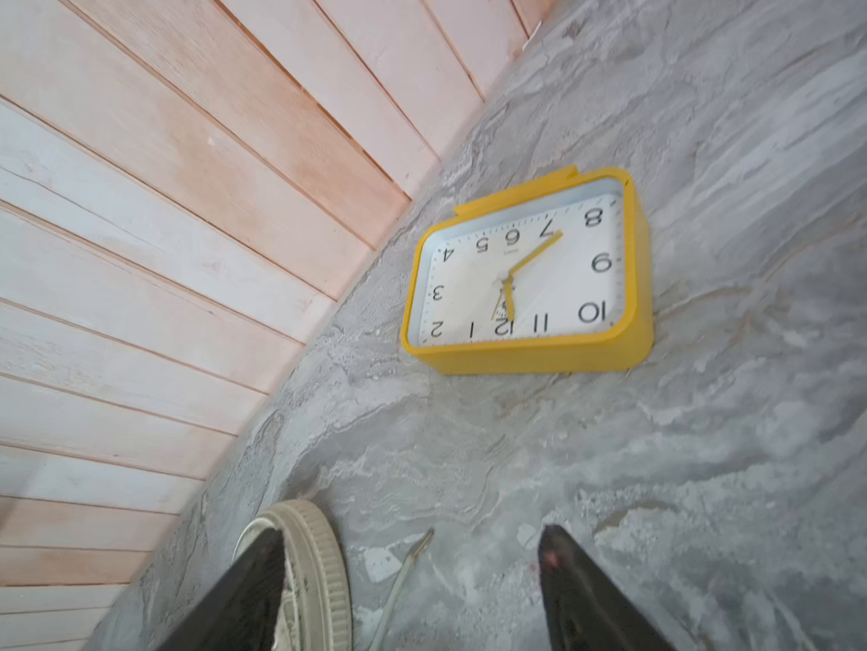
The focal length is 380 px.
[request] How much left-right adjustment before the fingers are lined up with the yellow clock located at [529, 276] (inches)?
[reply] 2.6 right
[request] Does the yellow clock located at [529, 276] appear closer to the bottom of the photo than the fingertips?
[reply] no
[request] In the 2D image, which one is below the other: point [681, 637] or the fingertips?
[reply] point [681, 637]
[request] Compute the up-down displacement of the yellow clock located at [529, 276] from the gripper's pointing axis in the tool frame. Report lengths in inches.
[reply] 0.6 up
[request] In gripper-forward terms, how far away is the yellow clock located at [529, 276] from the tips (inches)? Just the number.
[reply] 6.0
